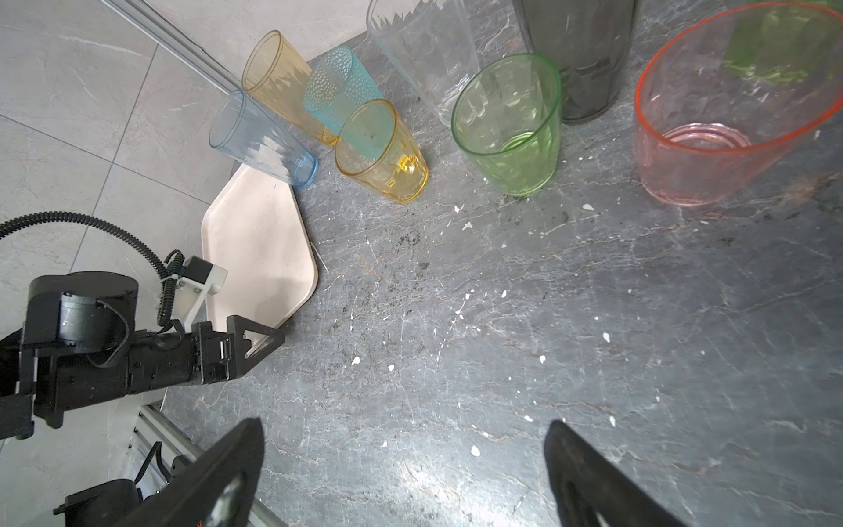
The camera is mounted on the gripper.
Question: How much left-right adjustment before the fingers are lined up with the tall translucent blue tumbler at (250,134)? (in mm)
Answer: left by 203

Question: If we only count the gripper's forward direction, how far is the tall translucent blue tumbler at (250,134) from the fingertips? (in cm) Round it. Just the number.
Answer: 38

